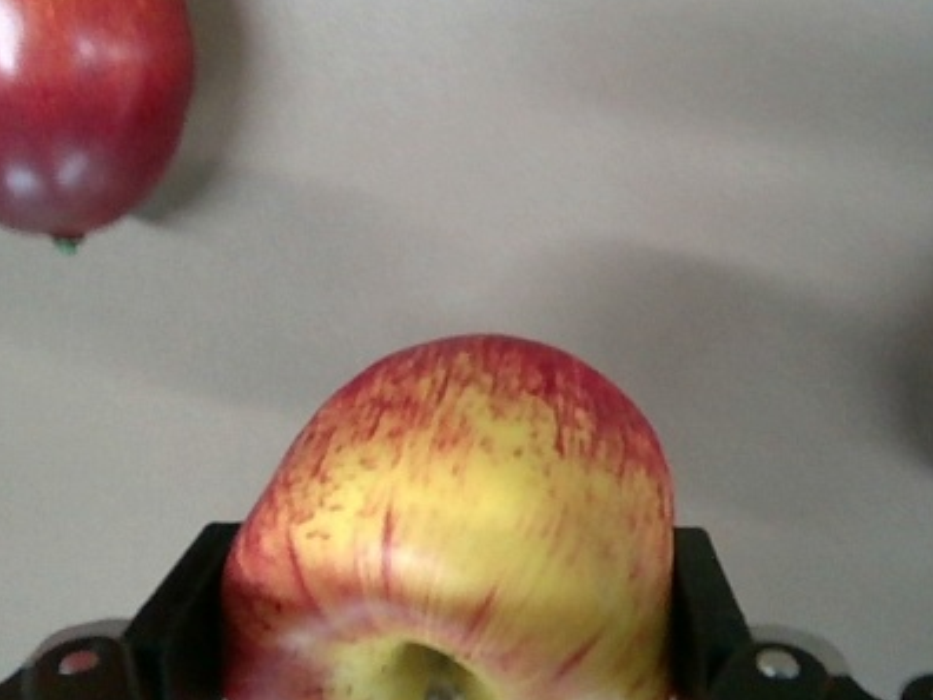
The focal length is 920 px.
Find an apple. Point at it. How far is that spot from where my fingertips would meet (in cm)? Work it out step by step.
Where the fingertips would meet: at (454, 593), depth ≈ 16.4 cm
Apple: at (448, 573), depth ≈ 11.9 cm
Ahead = object depth − fingertip depth = 11.9 − 16.4 = -4.5 cm
Right of the fingertips ≈ 0.2 cm
Down from the fingertips ≈ -2.0 cm
Total distance = √(ahead² + right² + down²) = √((-4.5)² + 0.2² + (-2.0)²) = 4.9 cm
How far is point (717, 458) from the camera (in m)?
0.27
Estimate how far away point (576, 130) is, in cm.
24.3
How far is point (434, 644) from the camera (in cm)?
12.3
